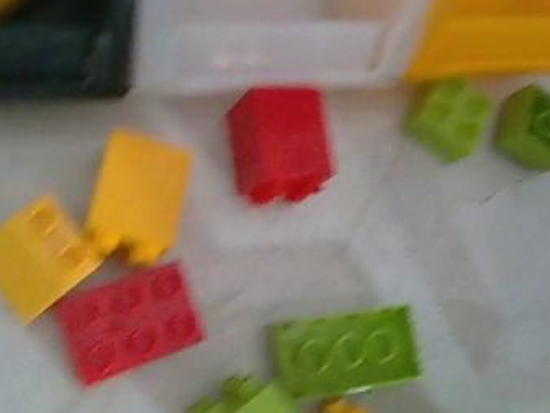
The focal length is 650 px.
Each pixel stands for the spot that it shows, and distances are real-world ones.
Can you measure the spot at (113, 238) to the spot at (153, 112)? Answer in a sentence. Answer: From the spot at (113, 238) to the spot at (153, 112) it is 6.9cm.
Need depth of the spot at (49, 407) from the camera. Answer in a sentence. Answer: The image puts the spot at (49, 407) at a depth of 22.7cm.
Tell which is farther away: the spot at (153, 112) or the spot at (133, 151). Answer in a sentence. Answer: For the spot at (153, 112) versus the spot at (133, 151), the deeper object is the spot at (153, 112).
